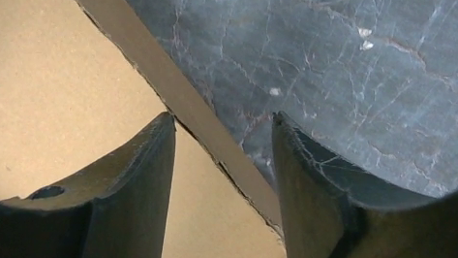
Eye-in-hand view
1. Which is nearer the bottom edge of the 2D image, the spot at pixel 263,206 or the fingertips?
The spot at pixel 263,206 is nearer the bottom of the 2D image than the fingertips.
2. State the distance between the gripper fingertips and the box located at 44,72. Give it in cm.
About 10.3 centimeters straight-line.
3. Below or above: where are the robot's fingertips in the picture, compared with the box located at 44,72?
The robot's fingertips appear below the box located at 44,72 in the picture.
